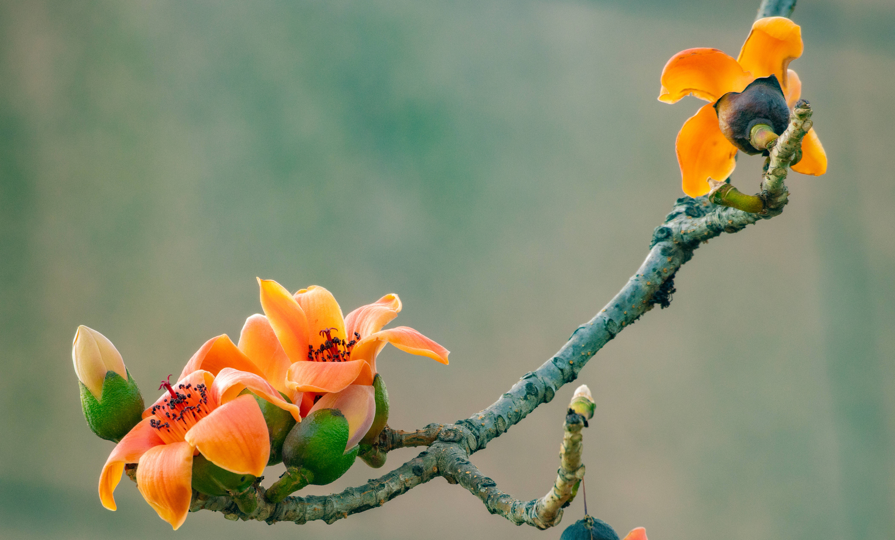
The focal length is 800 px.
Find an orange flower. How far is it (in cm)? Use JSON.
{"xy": [317, 350], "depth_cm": 40.9}
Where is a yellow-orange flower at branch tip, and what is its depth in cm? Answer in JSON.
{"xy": [191, 435], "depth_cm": 31.6}
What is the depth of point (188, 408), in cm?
35.4
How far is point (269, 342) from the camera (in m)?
0.40
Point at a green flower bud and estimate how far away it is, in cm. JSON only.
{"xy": [105, 386], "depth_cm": 36.1}
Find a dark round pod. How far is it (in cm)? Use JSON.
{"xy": [753, 112], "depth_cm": 43.4}
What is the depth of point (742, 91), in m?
0.45
